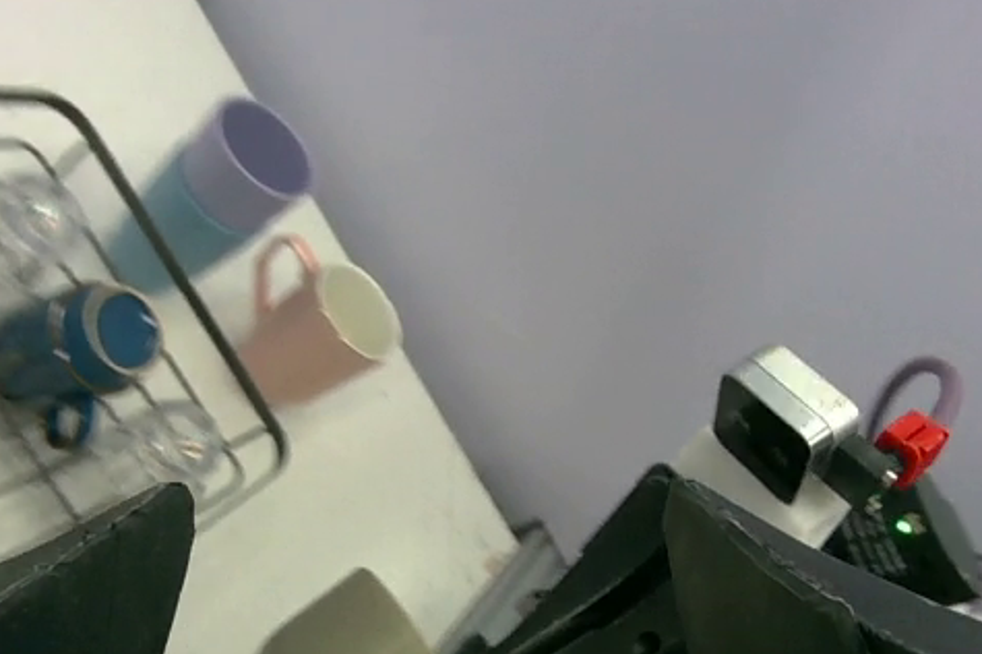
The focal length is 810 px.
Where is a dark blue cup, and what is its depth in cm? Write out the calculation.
Position in the image: (77, 346)
Edge pixels: (21, 403), (132, 292)
Apparent span = √((132 - 21)² + (403 - 292)²) = 157 px
True span ≈ 8.8 cm
Distance = focal length × true span / apparent span = 810 × 8.8 / 157 = 45.4 cm
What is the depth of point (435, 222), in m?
0.827
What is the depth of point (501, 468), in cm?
87.9
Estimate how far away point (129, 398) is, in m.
0.537
